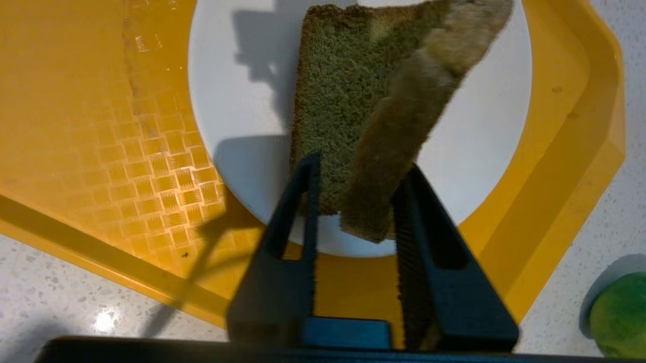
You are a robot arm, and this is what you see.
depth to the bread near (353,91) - 141 millimetres
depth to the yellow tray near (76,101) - 160 millimetres
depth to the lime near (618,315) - 262 millimetres
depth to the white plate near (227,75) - 163 millimetres
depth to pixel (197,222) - 185 millimetres
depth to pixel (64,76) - 157 millimetres
